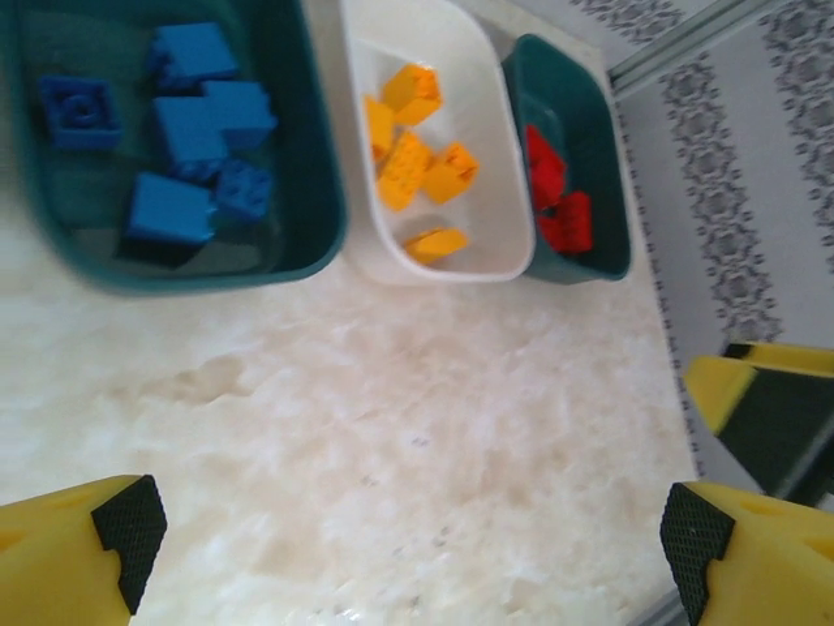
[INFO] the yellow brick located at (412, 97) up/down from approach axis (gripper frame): Up: 5.0cm.
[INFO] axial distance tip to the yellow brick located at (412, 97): 38.4cm.
